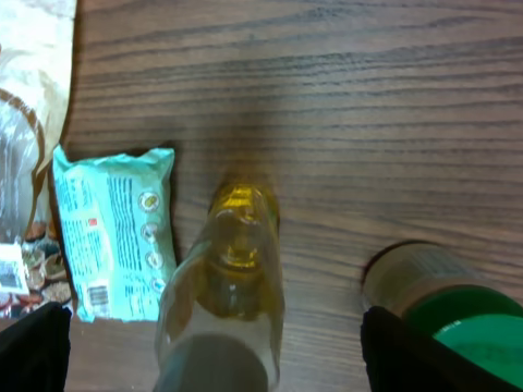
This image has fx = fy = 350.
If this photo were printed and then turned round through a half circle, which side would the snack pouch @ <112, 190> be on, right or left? Right.
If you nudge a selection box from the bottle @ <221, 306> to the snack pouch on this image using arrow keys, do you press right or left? Left.
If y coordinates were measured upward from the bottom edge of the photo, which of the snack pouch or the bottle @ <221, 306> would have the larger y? The snack pouch.
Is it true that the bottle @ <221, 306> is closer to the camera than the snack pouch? Yes.
